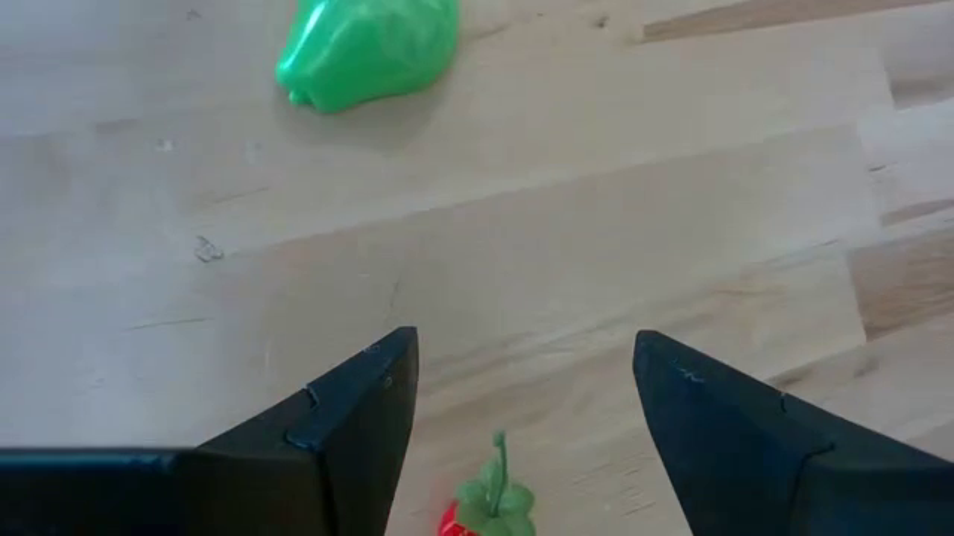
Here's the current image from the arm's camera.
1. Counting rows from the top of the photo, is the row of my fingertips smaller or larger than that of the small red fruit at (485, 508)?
smaller
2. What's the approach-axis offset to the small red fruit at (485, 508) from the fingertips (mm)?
18
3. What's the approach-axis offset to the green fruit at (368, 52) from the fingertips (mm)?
57
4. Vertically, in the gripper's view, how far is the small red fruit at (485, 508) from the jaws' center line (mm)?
down by 64
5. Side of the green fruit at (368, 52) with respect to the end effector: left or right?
left
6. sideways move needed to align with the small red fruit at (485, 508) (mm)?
left by 9
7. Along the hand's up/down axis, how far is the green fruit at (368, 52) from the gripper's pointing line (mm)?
up by 68
